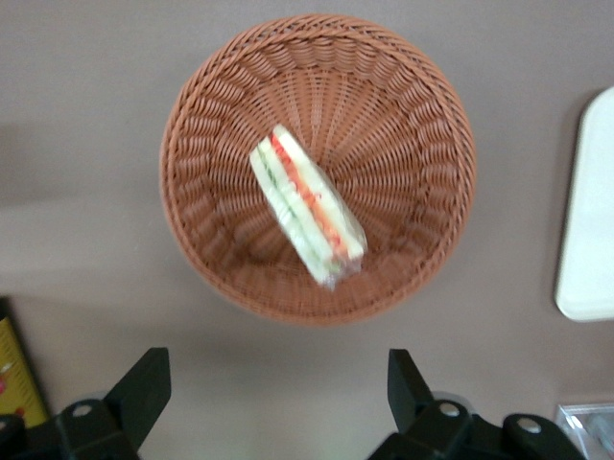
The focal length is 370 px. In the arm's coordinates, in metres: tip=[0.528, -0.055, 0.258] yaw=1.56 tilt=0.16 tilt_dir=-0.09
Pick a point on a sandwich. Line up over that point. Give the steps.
Sandwich: at (307, 206)
Where the gripper would land: (295, 241)
Offset right in the picture ~ 0.010 m
Offset up in the picture ~ 0.026 m
Picture right, in the arm's axes = (cos(yaw), sin(yaw)) = (cos(1.56), sin(1.56)) = (0.011, 1.000)
Picture up, in the arm's axes = (-sin(yaw), cos(yaw)) = (-1.000, 0.011)
Move = offset right * picture right + offset up * picture up = 0.010 * (0.011, 1.000) + 0.026 * (-1.000, 0.011) = (-0.026, 0.010) m
Goal = tip + move = (0.528, -0.055) + (-0.026, 0.010) = (0.502, -0.045) m
Length of the move = sqrt((-0.026)**2 + 0.010**2) = 0.028 m
Lined up before moving (within 0.02 m)? 0.028 >= 0.02, so no
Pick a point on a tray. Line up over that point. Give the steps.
Tray: at (590, 220)
Where the gripper would land: (295, 241)
Offset right in the picture ~ 0.323 m
Offset up in the picture ~ -0.015 m (measured parallel to the ground, though from here the point appears above the landing spot)
Picture right, in the arm's axes = (cos(yaw), sin(yaw)) = (cos(1.56), sin(1.56)) = (0.011, 1.000)
Picture up, in the arm's axes = (-sin(yaw), cos(yaw)) = (-1.000, 0.011)
Move = offset right * picture right + offset up * picture up = 0.323 * (0.011, 1.000) + (-0.015) * (-1.000, 0.011) = (0.019, 0.323) m
Goal = tip + move = (0.528, -0.055) + (0.019, 0.323) = (0.547, 0.268) m
Length of the move = sqrt(0.019**2 + 0.323**2) = 0.324 m
Lined up before moving (within 0.02 m)? 0.324 >= 0.02, so no
